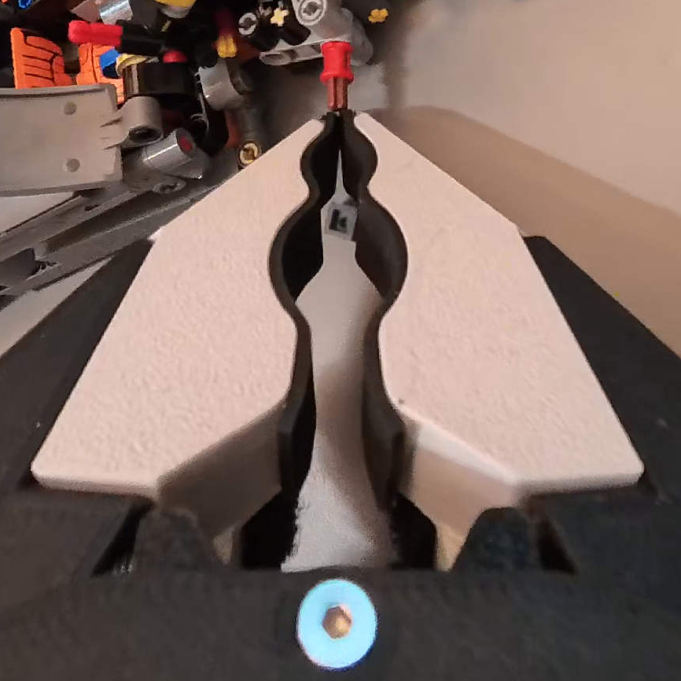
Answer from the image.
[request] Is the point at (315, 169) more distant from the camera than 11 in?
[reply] Nope
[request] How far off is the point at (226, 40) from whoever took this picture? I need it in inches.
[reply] 5.0 in
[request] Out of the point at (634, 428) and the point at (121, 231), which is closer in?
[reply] The point at (634, 428)
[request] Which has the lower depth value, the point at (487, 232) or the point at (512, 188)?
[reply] The point at (487, 232)
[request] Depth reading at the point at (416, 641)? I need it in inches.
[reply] 2.2 in
